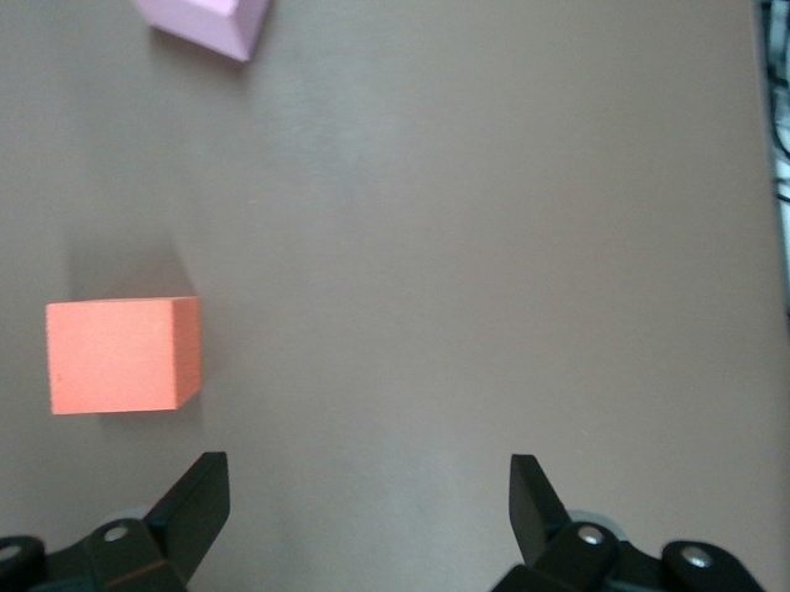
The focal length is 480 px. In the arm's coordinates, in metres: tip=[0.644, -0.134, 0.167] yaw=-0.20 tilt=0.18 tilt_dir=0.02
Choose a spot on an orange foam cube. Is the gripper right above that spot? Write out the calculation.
Orange foam cube: pixel (121, 354)
Spot straight below the gripper: (341, 380)
Error right in the picture ≈ -0.119 m
Error up in the picture ≈ 0.032 m
Picture right, in the arm's axes = (cos(yaw), sin(yaw)) = (cos(-0.20), sin(-0.20)) = (0.980, -0.199)
Picture up, in the arm's axes = (-sin(yaw), cos(yaw)) = (0.199, 0.980)
Move = error right * picture right + error up * picture up = -0.119 * (0.980, -0.199) + 0.032 * (0.199, 0.980) = (-0.110, 0.055) m
Goal = tip + move = (0.644, -0.134) + (-0.110, 0.055) = (0.534, -0.079) m
Length of the move = sqrt((-0.110)^2 + 0.055^2) = 0.123 m
Lined up (within 0.02 m)? 0.123 >= 0.02, so no
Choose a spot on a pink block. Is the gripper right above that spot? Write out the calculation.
Pink block: pixel (226, 25)
Spot straight below the gripper: (341, 380)
Error right in the picture ≈ -0.060 m
Error up in the picture ≈ 0.209 m
Picture right, in the arm's axes = (cos(yaw), sin(yaw)) = (cos(-0.20), sin(-0.20)) = (0.980, -0.199)
Picture up, in the arm's axes = (-sin(yaw), cos(yaw)) = (0.199, 0.980)
Move = error right * picture right + error up * picture up = -0.060 * (0.980, -0.199) + 0.209 * (0.199, 0.980) = (-0.017, 0.217) m
Goal = tip + move = (0.644, -0.134) + (-0.017, 0.217) = (0.627, 0.083) m
Length of the move = sqrt((-0.017)^2 + 0.217^2) = 0.218 m
Lined up (within 0.02 m)? 0.218 >= 0.02, so no
